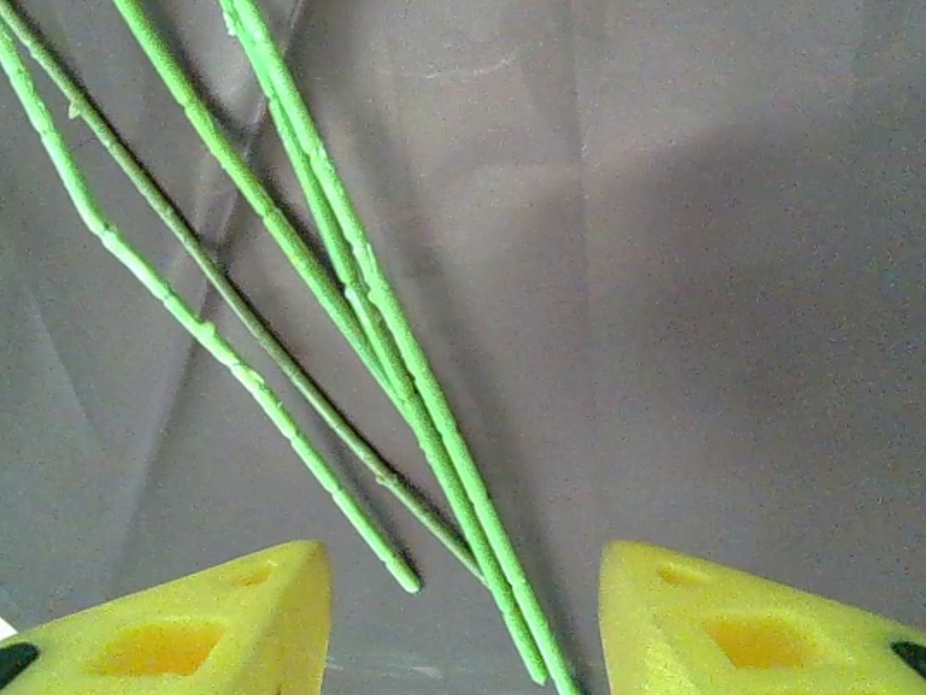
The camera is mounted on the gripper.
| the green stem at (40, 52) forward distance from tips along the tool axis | 14.7 cm |
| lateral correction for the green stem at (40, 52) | left |
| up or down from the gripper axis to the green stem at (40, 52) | up |
